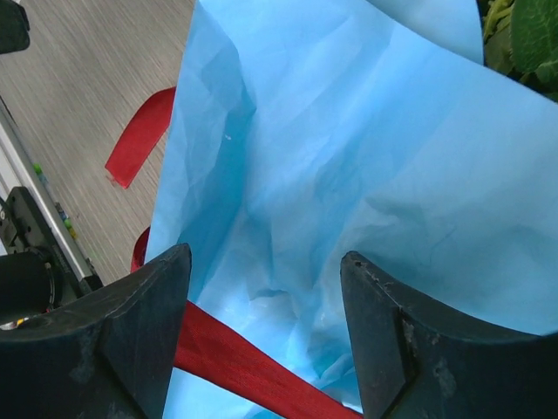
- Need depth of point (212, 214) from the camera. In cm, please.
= 17
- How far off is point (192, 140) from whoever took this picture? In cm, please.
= 15
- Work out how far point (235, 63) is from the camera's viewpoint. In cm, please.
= 15
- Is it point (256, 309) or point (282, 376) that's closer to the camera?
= point (282, 376)
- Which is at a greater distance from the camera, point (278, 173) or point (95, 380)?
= point (278, 173)
